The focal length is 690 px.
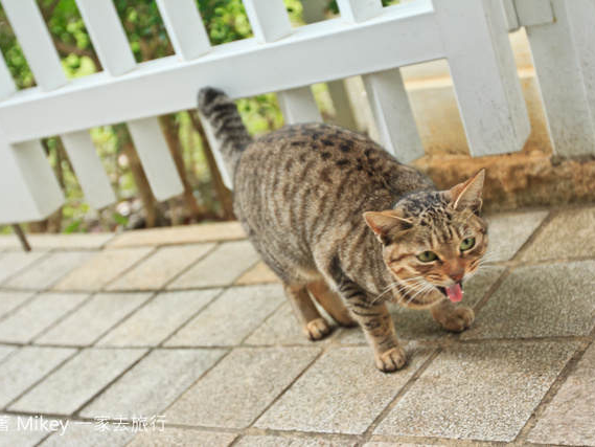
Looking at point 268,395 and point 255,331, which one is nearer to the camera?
point 268,395

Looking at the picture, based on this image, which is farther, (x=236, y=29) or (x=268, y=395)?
(x=236, y=29)

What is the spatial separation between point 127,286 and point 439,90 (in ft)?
6.46

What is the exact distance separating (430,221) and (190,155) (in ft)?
13.2

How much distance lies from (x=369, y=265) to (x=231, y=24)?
2.49 meters

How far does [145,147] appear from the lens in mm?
3639

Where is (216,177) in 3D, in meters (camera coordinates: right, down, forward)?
(-0.57, -0.33, 4.92)

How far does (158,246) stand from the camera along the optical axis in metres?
4.23

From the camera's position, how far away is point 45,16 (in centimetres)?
473

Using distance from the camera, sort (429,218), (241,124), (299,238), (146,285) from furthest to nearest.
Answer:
(146,285) → (241,124) → (299,238) → (429,218)

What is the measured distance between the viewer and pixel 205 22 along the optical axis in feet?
12.8

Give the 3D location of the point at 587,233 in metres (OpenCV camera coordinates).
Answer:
(1.12, 0.04, 2.67)

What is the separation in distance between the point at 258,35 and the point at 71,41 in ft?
7.77

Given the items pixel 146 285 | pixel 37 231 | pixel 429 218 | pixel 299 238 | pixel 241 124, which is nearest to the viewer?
pixel 429 218

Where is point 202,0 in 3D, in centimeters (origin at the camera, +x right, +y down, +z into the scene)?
(-50, -117, 363)

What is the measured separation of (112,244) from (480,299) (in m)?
2.68

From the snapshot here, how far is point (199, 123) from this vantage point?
4.79 metres

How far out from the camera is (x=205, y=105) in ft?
10.3

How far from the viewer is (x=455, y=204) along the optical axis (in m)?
2.11

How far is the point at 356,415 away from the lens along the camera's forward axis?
7.18ft

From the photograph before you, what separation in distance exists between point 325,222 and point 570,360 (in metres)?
0.93

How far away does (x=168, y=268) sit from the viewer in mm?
3871

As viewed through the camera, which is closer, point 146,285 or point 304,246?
point 304,246
